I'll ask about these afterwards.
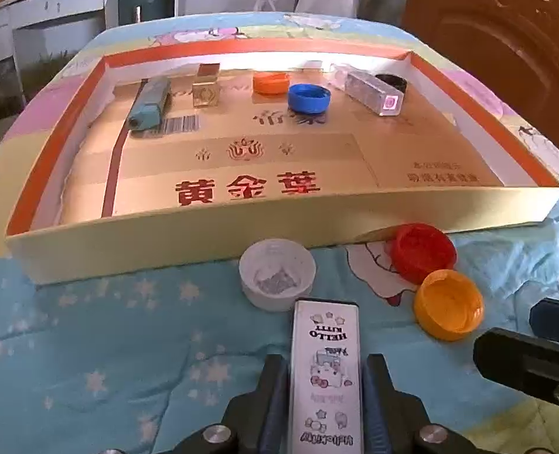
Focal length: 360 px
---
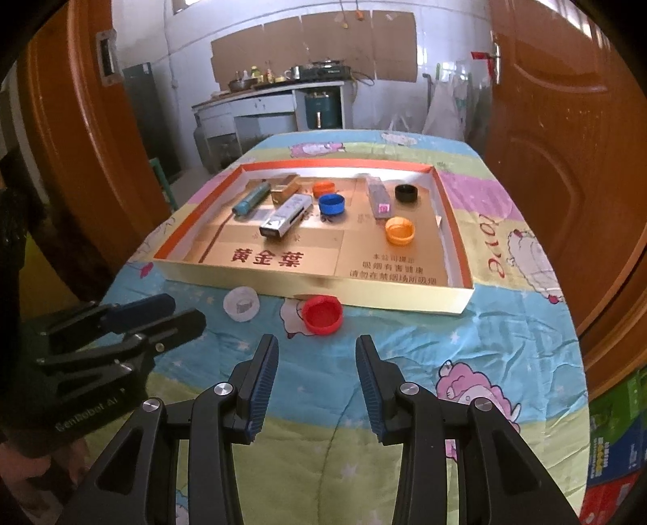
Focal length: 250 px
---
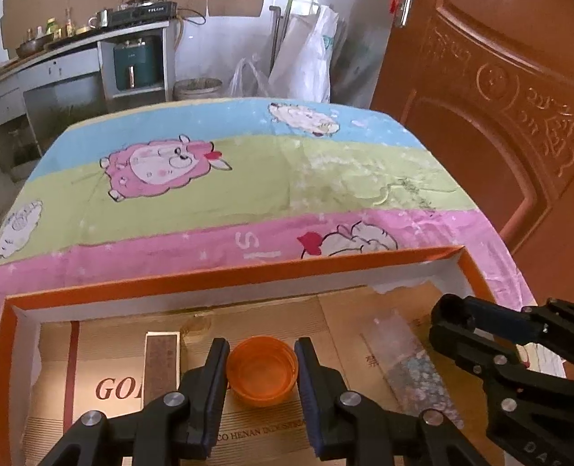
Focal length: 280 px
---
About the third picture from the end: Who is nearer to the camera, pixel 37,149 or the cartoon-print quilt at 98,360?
The cartoon-print quilt at 98,360

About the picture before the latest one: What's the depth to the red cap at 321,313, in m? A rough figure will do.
0.19 m

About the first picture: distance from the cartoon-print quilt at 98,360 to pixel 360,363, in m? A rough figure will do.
0.10 m

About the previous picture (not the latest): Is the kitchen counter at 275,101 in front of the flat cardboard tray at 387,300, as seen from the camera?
No

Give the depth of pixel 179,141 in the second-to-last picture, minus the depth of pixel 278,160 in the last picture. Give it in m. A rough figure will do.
1.95 m

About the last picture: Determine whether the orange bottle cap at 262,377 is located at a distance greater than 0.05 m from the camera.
Yes

